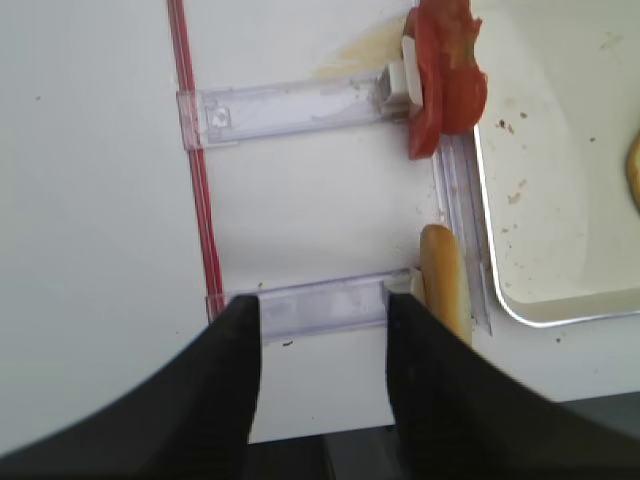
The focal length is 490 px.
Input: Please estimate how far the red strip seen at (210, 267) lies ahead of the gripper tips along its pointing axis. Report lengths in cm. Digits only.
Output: 19.8
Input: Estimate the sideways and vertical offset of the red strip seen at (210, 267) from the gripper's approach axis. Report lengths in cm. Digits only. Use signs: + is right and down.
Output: (-7.4, 8.4)
